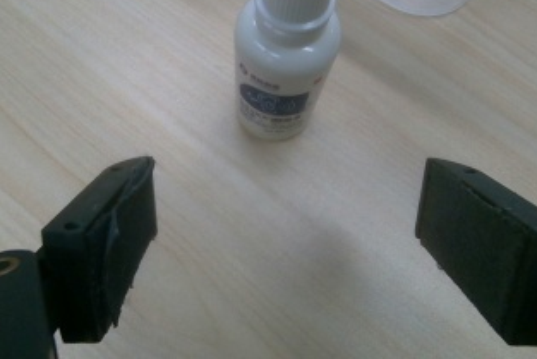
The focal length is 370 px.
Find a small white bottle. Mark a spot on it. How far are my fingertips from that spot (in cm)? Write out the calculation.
Where the fingertips would meet: at (281, 174), depth ≈ 11.2 cm
Small white bottle: at (289, 26), depth ≈ 9.1 cm
Forward = object depth − fingertip depth = 9.1 − 11.2 = -2.1 cm
Right of the fingertips ≈ 0.0 cm
Down from the fingertips ≈ -3.7 cm
Distance = √(forward² + right² + down²) = √((-2.1)² + 0.0² + (-3.7)²) = 4.3 cm
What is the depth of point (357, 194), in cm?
14.3
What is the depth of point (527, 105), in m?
0.16
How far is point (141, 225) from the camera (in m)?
0.09
